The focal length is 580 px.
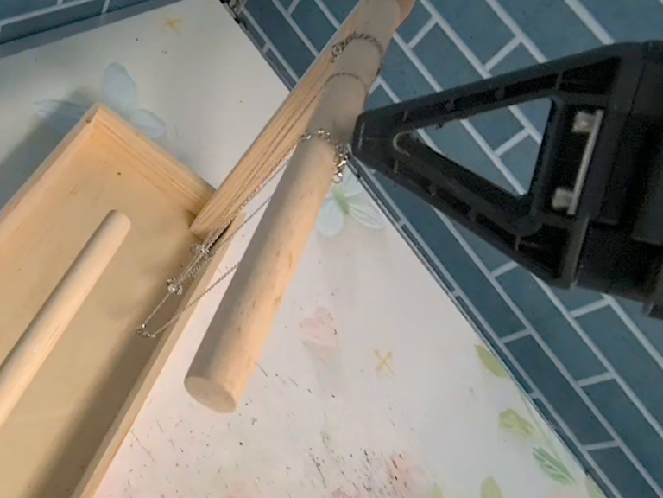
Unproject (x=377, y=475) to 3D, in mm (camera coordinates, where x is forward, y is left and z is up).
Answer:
(500, -30, -169)

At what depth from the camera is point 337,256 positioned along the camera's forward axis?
1.868 ft

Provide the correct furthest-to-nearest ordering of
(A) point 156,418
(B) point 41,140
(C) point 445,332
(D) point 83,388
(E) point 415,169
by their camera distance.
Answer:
1. (C) point 445,332
2. (B) point 41,140
3. (A) point 156,418
4. (D) point 83,388
5. (E) point 415,169

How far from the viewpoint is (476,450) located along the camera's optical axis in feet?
1.875

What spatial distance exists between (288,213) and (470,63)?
41.9cm

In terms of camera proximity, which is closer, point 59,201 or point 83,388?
point 83,388

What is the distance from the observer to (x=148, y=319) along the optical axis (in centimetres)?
42.2

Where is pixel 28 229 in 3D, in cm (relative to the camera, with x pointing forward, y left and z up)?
(39.1, 22.4, 1.2)

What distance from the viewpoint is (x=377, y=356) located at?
549 mm

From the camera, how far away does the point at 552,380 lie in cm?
68.8

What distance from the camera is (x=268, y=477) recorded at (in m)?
0.440

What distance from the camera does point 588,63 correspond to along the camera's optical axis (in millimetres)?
198

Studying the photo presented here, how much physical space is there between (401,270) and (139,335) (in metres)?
0.285

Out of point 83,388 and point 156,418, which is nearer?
point 83,388

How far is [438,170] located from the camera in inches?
8.86

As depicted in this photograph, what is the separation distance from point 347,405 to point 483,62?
309 millimetres

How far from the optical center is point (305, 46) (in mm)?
663

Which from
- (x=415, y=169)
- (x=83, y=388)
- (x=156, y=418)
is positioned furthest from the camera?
(x=156, y=418)

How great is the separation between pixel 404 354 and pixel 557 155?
38.3 centimetres

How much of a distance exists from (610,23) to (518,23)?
6.4 centimetres

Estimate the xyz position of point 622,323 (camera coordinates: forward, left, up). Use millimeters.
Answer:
(620, -244, -62)

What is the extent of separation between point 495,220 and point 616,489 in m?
0.582

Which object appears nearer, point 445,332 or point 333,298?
point 333,298
